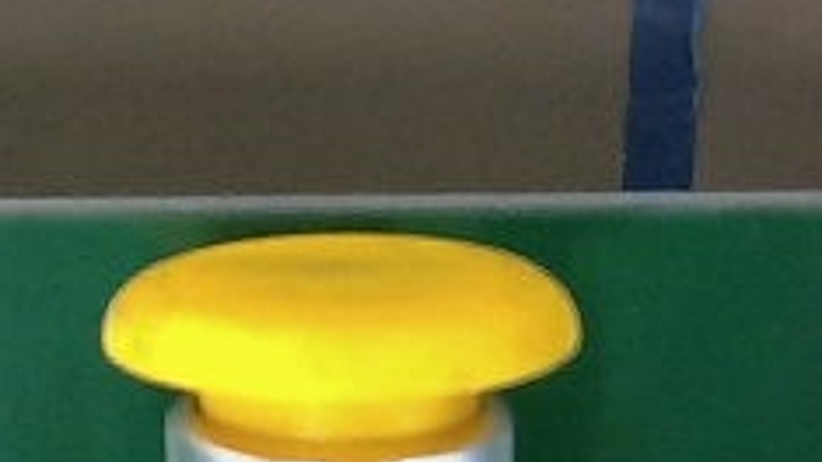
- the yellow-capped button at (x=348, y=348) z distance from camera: 0.134 m
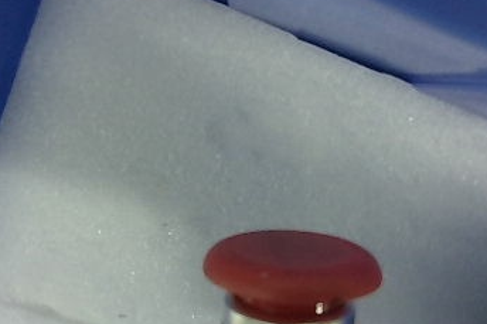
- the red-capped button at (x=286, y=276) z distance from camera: 0.150 m
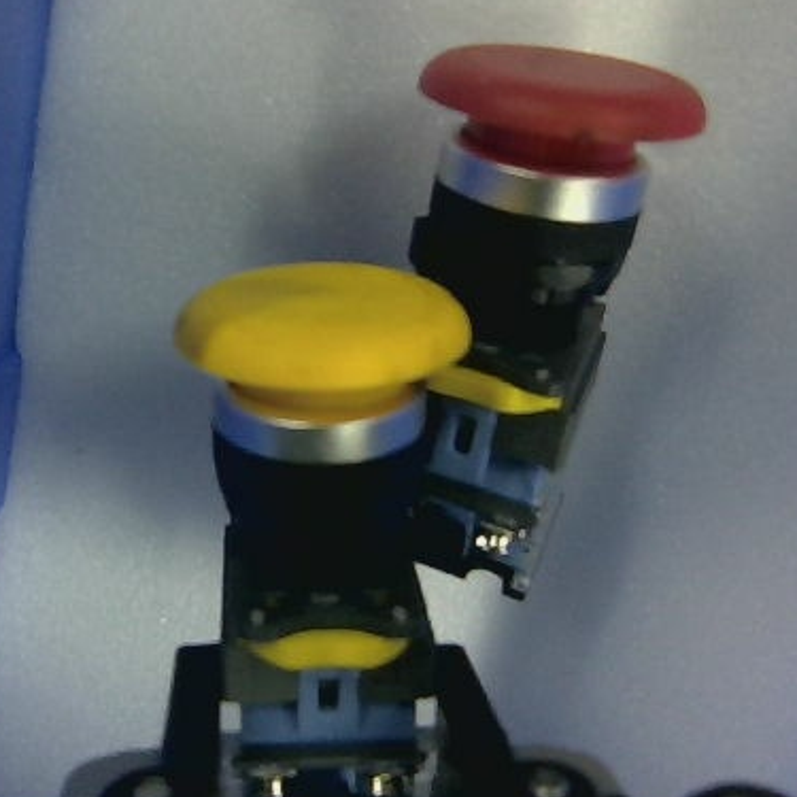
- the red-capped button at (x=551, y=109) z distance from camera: 0.132 m
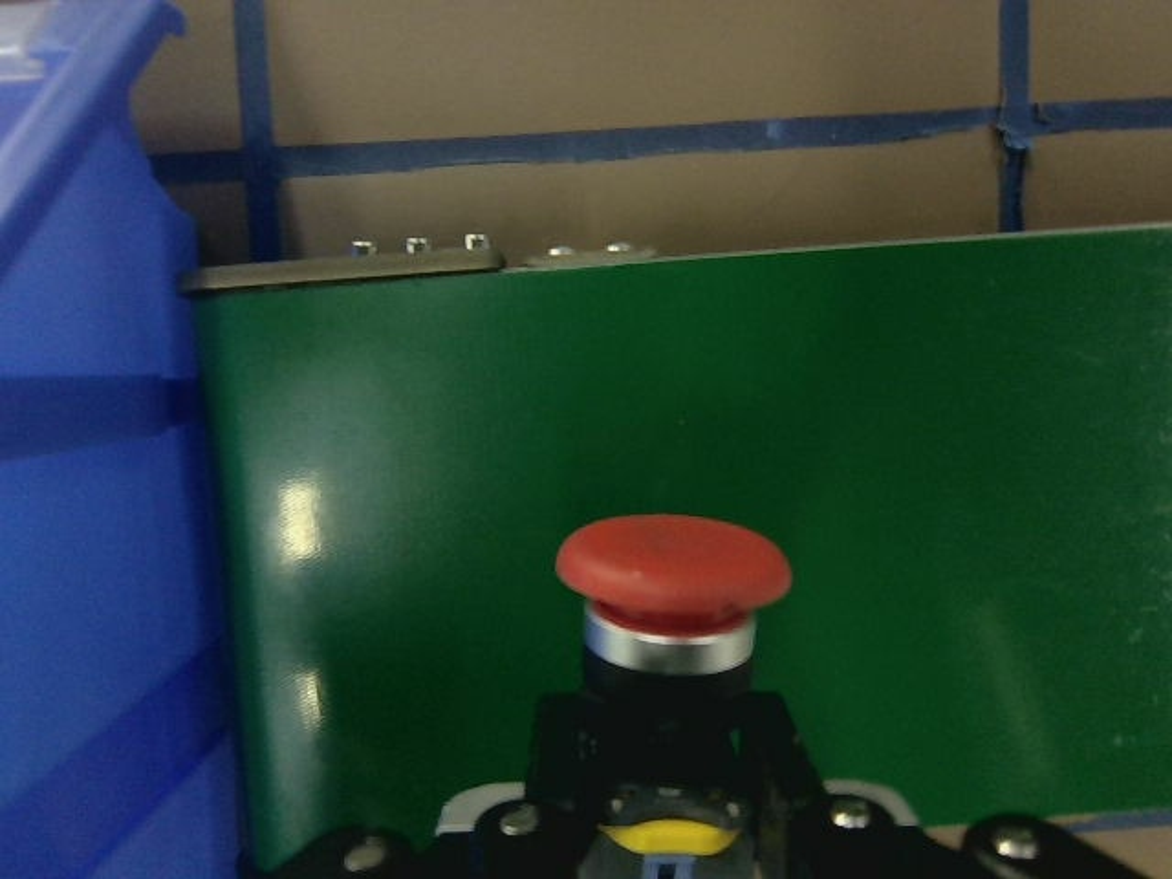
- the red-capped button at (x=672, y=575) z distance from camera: 0.147 m
